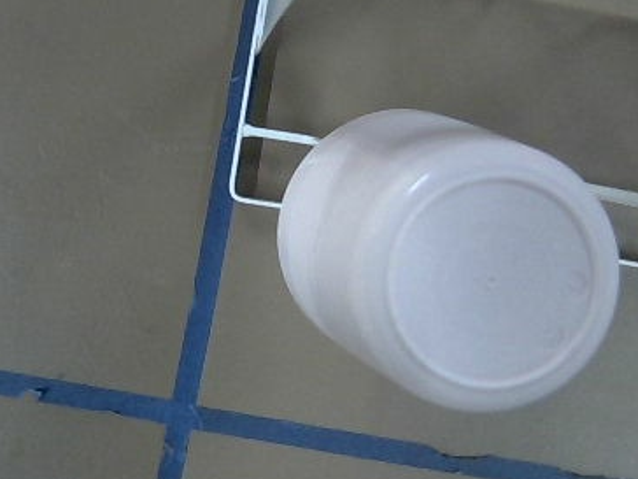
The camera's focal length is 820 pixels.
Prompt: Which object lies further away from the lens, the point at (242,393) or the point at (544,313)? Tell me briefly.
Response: The point at (242,393) is the farther one.

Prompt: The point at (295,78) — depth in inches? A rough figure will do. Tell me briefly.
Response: Maybe 12 in.

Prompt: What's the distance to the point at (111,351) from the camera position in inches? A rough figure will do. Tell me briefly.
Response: The camera is 13 in from the point at (111,351).

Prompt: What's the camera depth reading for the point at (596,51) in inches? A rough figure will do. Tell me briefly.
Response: Its depth is about 13 in.

